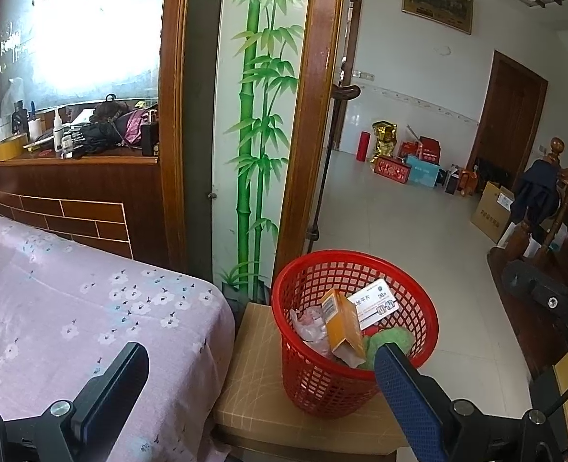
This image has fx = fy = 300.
Seen from the camera, the surface at (322,324) lies at a depth of 34.8 centimetres.
Seen from the camera, the surface at (144,203) lies at a depth of 59.5 centimetres.
Seen from the camera, the surface at (373,182) lies at a depth of 321.6 centimetres.
Seen from the camera, the surface at (107,271) lies at a depth of 36.8 centimetres.
Seen from the camera, the surface at (417,131) lies at a depth of 356.0 centimetres.
Seen from the camera, the surface at (443,218) lies at a depth of 270.1 centimetres.
The distance between the camera and the surface at (264,34) comes out to 50.3 centimetres.
